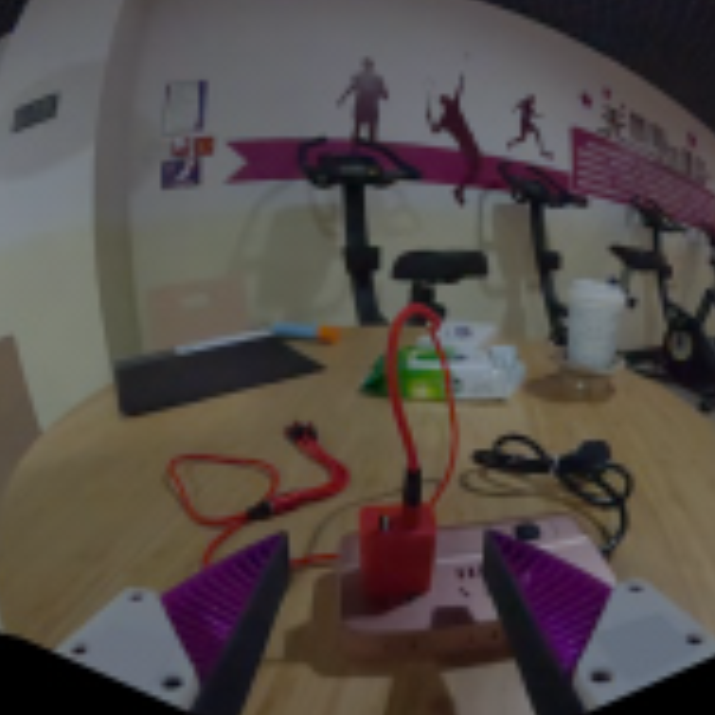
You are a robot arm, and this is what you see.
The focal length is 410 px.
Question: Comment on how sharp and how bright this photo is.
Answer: The photo is blurry and rather dim.

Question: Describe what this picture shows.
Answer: A gripper reaches over a wooden table with cables, a power strip, a pack of wipes, a dark flat item and a white cup, with exercise bikes and a decorated wall behind.

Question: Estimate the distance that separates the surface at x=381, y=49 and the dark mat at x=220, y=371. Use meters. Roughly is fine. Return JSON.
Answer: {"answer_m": 2.1}

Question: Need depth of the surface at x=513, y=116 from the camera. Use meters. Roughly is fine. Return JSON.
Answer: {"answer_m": 2.1}

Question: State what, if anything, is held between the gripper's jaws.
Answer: The jaws are open and don't appear to be holding anything.

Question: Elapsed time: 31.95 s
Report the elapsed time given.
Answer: The elapsed time is 31.95 s.

